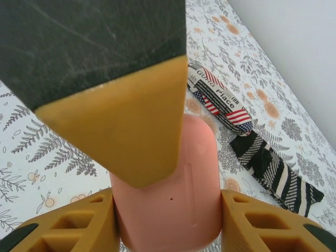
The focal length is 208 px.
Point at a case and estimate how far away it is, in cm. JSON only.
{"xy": [181, 194], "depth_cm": 7.7}
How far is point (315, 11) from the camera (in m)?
0.513
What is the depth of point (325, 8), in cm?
49.6
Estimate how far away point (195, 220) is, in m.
0.079
